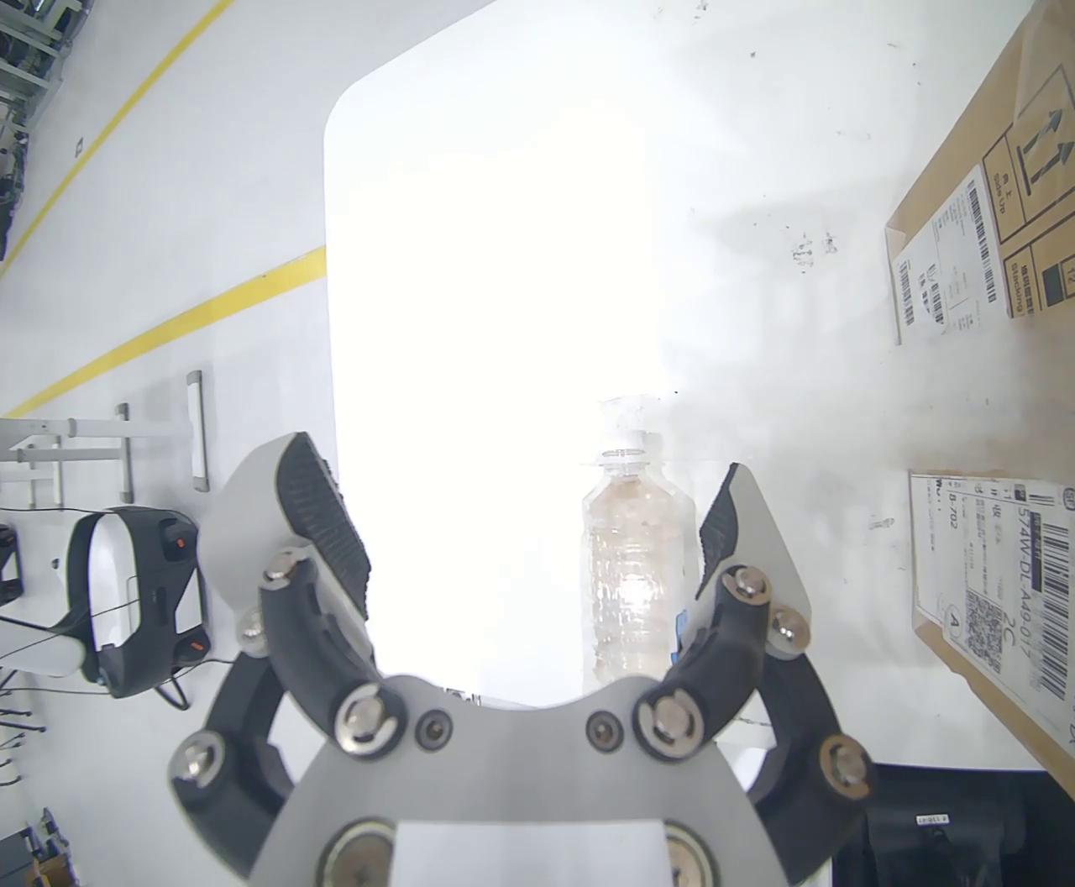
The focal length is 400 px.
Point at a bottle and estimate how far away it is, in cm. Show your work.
Pixel: (632, 555)
Edges: (583, 560), (682, 560)
Size in the image = 682 - 583 = 99 px
Physical size ~ 6.9 cm
Distance from the camera = focal length * physical size / size in the image = 400 * 6.9 / 99 = 27.9 cm
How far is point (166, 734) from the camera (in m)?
1.717
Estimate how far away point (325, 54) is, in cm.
124.2
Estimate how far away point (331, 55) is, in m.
1.231
